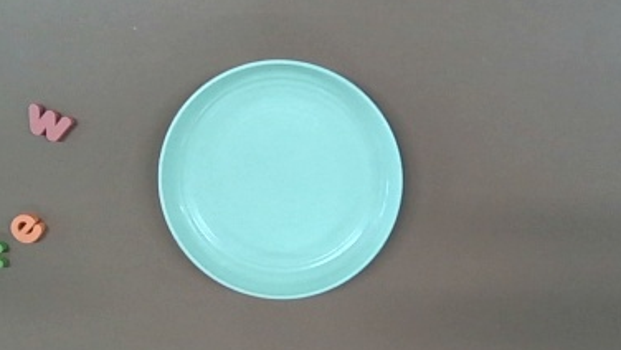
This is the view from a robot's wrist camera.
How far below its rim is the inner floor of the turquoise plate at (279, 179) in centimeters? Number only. 1.8
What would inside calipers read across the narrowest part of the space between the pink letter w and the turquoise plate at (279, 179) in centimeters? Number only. 8.1
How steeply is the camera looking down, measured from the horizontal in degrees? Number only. 80
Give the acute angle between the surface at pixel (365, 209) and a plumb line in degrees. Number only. 70
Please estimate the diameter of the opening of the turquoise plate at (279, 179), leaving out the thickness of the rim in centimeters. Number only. 18.8
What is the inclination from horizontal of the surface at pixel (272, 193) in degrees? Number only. 1
